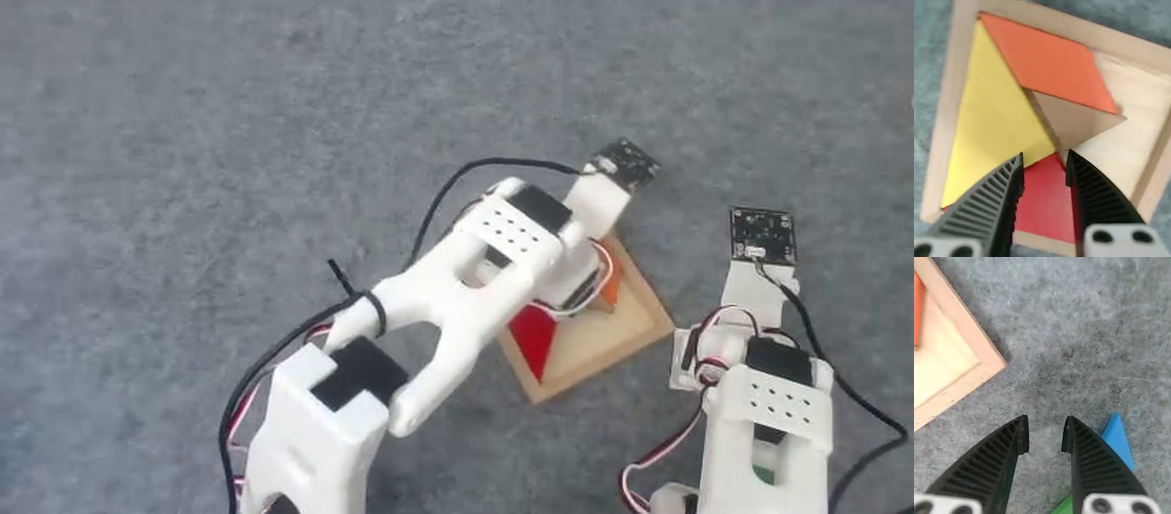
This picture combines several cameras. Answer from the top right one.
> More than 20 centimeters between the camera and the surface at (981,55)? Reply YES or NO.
NO
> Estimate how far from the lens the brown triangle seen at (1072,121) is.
Approximately 11.2 centimeters
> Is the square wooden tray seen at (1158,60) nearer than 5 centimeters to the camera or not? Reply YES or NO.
NO
